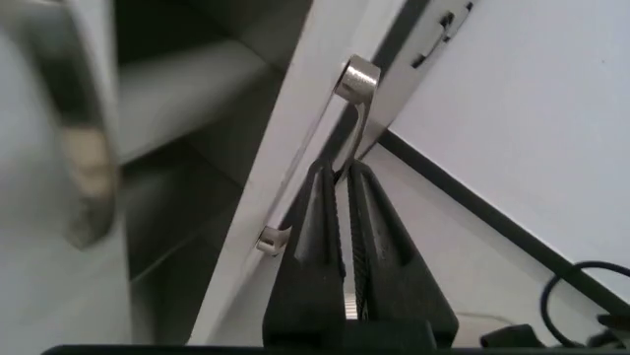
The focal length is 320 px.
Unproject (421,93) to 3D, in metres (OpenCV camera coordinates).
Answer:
(0.357, -0.282, 1.032)

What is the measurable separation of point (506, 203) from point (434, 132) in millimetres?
356

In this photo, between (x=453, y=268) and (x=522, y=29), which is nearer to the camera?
(x=522, y=29)

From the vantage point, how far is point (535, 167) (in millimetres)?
995

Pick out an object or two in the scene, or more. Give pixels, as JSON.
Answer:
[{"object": "handle", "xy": [359, 80]}]

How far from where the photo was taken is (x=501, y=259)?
3.651 ft

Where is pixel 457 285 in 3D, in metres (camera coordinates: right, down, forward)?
(0.472, 0.338, 1.027)

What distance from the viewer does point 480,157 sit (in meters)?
1.06

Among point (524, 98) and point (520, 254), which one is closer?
point (524, 98)

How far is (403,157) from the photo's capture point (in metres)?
1.19

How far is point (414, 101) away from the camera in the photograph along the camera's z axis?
1.05 m

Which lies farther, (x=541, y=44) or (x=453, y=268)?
(x=453, y=268)

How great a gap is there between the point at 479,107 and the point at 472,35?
0.21 meters

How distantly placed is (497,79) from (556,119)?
202 millimetres

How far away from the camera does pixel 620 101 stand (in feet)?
2.67

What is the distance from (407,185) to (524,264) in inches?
19.69

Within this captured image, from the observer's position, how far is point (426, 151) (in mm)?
1136

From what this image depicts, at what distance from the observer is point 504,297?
103.9 cm
